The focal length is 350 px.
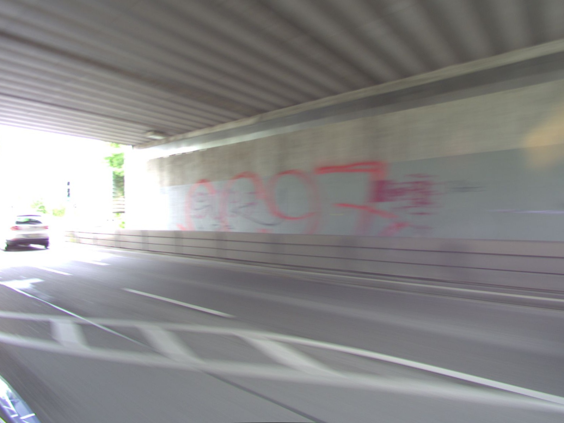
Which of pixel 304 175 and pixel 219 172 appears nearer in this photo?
pixel 304 175

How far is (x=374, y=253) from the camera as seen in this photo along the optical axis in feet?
23.6

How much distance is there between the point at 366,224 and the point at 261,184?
4203 mm

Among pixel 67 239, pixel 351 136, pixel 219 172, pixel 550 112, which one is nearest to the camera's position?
pixel 550 112

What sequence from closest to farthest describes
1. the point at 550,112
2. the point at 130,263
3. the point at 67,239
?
the point at 550,112
the point at 130,263
the point at 67,239

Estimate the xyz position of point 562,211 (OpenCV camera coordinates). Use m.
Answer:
(5.71, 0.00, 7.22)

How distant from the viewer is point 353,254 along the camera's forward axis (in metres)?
7.48

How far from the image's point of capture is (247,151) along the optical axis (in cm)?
1288

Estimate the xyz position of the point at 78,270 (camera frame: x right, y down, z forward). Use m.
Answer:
(-5.67, 1.60, 9.72)

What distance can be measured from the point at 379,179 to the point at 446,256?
372 centimetres

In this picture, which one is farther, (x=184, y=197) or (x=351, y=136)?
(x=184, y=197)

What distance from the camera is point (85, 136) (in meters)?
15.6

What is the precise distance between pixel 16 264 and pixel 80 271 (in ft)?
11.3

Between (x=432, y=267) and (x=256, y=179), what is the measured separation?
7.42 metres

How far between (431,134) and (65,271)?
10223 mm

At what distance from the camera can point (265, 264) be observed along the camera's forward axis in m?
9.10

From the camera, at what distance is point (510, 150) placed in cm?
774

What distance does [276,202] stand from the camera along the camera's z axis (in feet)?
39.4

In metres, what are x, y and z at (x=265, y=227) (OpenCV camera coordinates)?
(-0.57, 0.56, 12.32)

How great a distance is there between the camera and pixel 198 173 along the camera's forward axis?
1469 cm

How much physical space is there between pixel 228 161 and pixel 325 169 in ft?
14.6

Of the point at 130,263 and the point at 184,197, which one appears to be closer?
the point at 130,263

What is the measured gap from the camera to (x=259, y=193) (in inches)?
491
